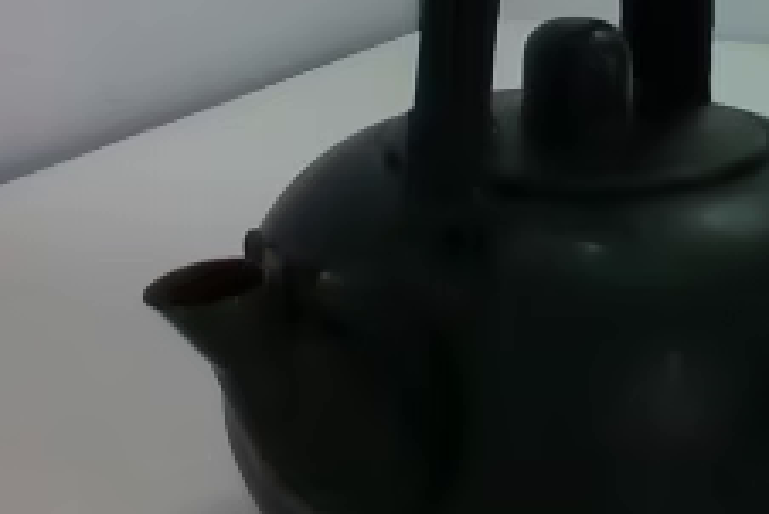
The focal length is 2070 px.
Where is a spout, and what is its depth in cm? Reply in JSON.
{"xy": [219, 301], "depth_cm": 29.7}
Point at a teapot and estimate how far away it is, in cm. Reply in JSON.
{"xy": [569, 348], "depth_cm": 34.1}
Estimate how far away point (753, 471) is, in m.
0.35
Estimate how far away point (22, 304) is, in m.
0.56
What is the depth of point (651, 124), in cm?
39.1
